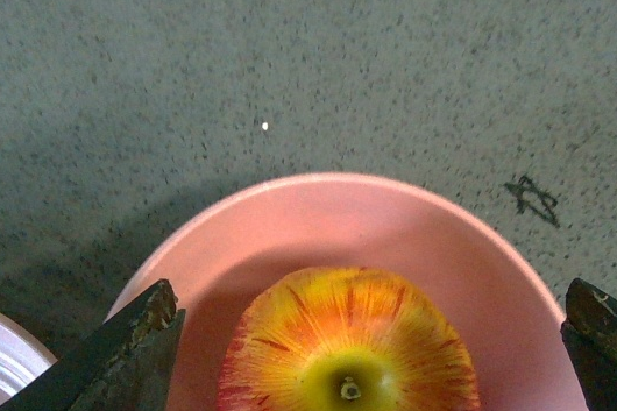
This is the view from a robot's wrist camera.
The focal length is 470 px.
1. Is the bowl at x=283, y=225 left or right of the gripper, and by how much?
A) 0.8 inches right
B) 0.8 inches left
B
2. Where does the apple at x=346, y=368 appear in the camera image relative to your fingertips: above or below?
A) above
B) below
B
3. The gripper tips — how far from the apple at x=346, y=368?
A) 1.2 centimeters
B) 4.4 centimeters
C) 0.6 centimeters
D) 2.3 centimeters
D
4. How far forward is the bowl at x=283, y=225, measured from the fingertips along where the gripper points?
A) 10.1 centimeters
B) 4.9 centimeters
B
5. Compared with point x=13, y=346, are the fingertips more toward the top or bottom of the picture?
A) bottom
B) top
B
